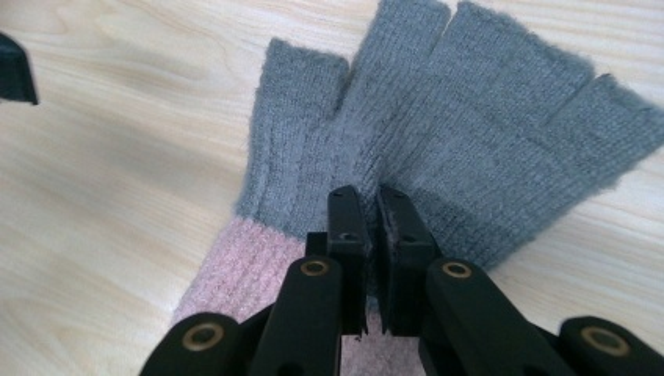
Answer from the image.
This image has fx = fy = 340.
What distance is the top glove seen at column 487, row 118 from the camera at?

96 mm from the camera.

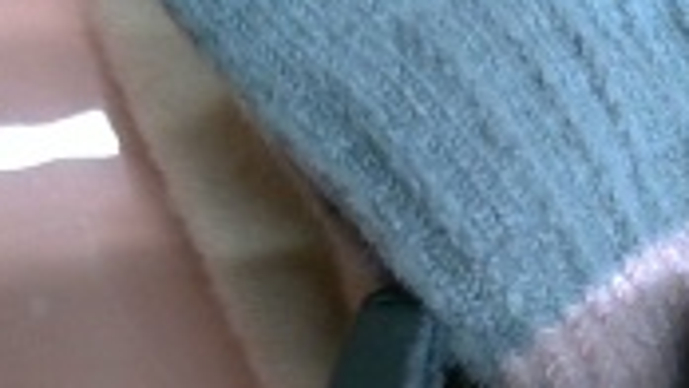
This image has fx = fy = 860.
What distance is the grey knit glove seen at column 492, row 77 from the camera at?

108 mm from the camera.

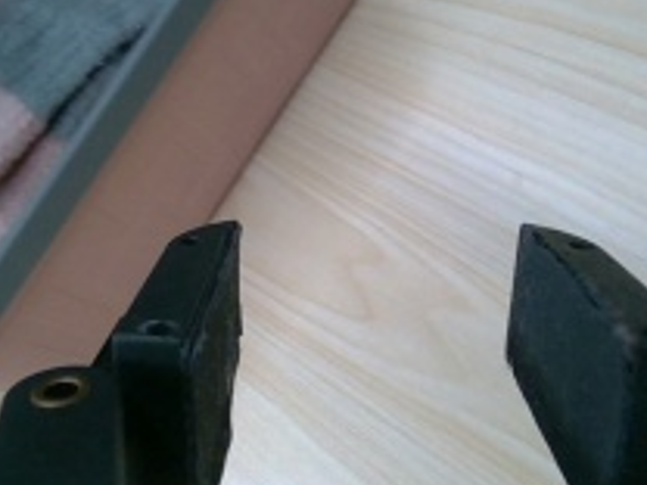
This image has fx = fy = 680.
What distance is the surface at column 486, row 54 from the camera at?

272 mm from the camera.

